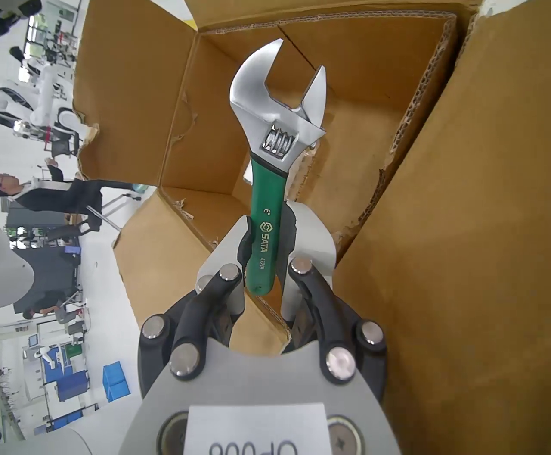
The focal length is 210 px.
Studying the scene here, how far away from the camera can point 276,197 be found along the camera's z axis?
4.09 inches

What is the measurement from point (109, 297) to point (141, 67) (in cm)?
366.7

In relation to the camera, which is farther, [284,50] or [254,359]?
[284,50]

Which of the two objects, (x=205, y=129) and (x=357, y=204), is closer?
(x=357, y=204)

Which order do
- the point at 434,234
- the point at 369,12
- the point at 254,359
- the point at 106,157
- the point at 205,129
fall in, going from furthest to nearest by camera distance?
the point at 205,129 > the point at 106,157 > the point at 369,12 > the point at 434,234 > the point at 254,359

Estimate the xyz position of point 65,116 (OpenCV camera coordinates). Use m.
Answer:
(-1.523, -0.763, 1.428)

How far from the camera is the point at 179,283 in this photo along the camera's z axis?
0.736 feet

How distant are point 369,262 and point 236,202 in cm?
31.9

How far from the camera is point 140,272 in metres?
0.259

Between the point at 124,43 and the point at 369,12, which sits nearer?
the point at 369,12

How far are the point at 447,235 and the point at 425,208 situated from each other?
0.015m

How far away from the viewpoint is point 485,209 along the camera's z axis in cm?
7.4

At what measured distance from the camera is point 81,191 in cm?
166.8

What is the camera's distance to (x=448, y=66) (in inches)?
4.11

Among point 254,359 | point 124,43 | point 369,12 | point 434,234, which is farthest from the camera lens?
point 124,43

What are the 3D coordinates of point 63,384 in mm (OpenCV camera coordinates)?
(-3314, 2714, 2918)

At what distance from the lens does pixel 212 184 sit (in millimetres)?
393

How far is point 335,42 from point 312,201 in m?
0.193

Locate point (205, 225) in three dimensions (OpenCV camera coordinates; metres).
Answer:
(-0.084, 0.009, 0.272)

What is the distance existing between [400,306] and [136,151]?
0.344 meters

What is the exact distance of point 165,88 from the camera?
0.270m

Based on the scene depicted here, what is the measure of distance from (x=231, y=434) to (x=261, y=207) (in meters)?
0.085

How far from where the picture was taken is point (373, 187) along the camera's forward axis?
10.14 inches
